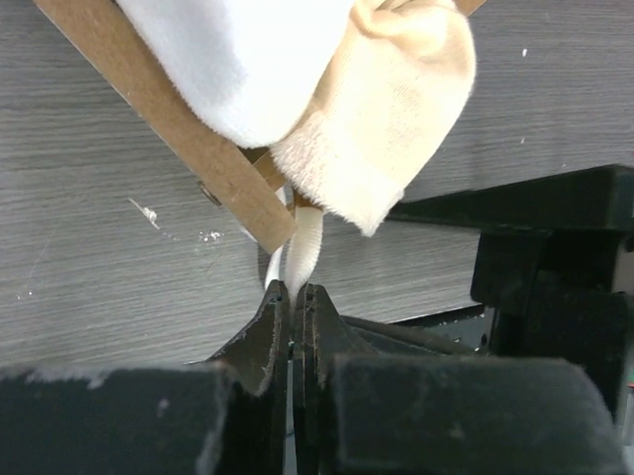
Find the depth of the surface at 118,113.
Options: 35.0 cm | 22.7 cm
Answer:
22.7 cm
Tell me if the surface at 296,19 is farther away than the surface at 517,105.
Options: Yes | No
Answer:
No
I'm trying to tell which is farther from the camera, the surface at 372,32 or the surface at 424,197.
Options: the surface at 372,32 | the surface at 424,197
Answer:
the surface at 424,197
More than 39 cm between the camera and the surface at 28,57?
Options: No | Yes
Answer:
No
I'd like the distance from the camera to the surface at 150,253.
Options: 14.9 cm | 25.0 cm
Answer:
25.0 cm
